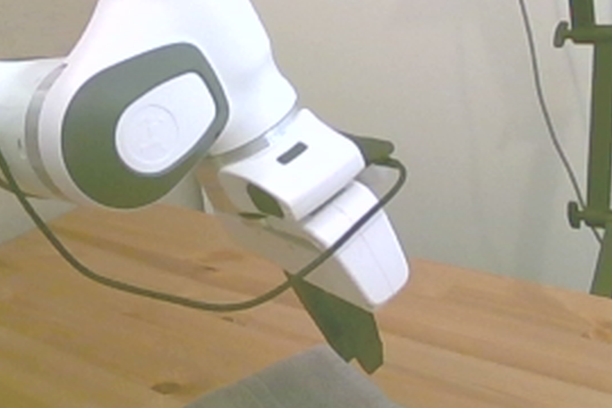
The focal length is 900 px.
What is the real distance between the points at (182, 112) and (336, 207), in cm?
11.6
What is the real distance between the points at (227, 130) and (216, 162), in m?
0.03
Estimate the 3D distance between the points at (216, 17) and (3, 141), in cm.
15.7
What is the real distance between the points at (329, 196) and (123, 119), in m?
0.14
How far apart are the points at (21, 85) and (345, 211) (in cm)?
22.0
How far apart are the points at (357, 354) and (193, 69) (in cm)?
27.2
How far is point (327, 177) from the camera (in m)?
0.55
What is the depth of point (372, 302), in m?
0.56
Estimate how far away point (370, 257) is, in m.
0.56
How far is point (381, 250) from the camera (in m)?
0.56
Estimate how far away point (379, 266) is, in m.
0.56
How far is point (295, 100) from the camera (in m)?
0.60
